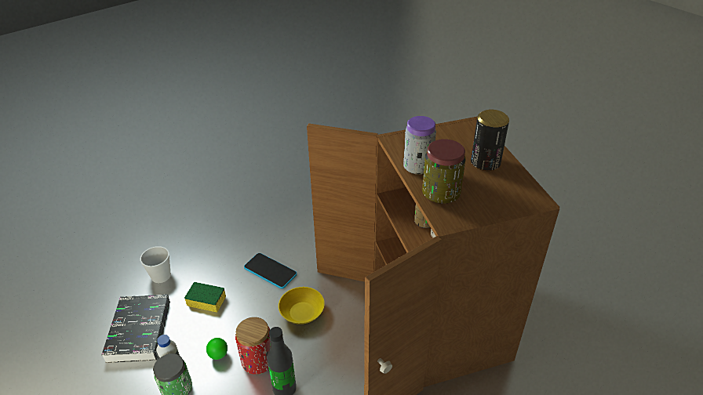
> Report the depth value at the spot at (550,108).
2.46 m
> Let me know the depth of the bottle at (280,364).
1.33 m
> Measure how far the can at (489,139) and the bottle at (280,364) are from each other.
0.70 m
